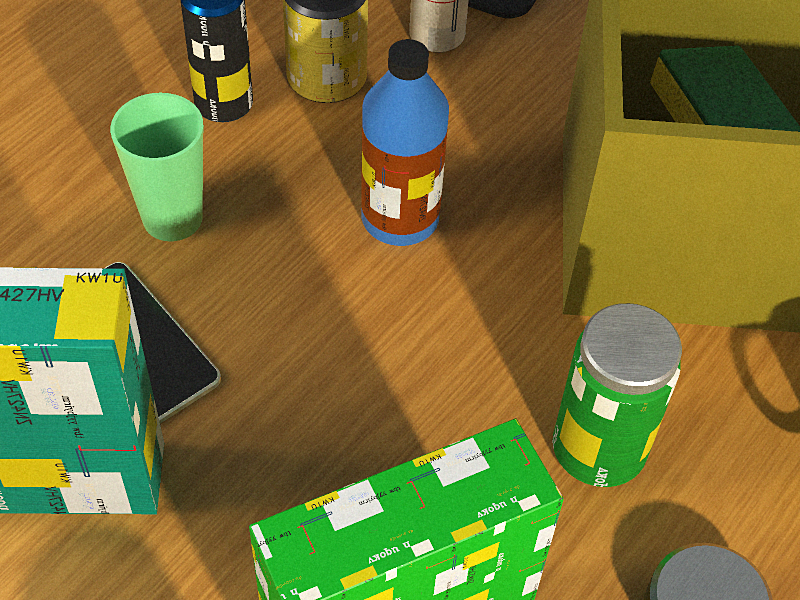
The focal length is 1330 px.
the cup at (165, 178) tip-to-tip length (mm)	124
required jaw opening for the cup at (165, 178) (mm)	62
width (the jar at (616, 394)) (mm)	69
width across the bottle at (403, 149) (mm)	65
